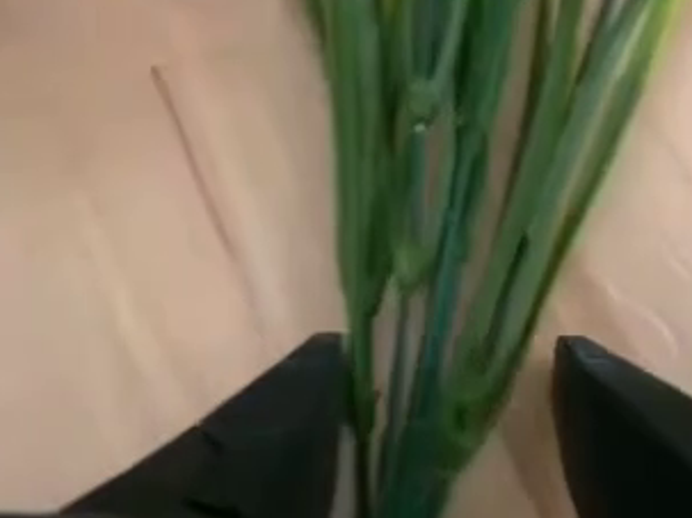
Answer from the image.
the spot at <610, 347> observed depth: 0.102 m
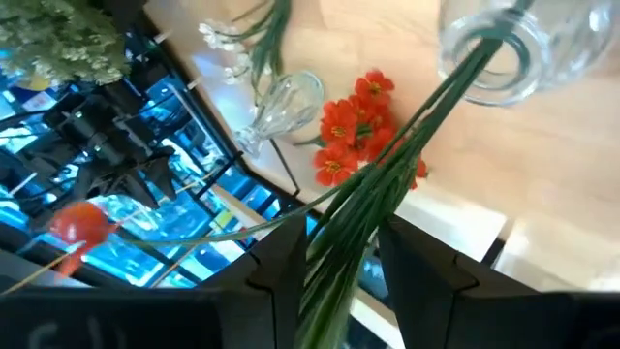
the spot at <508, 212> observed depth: 0.309 m
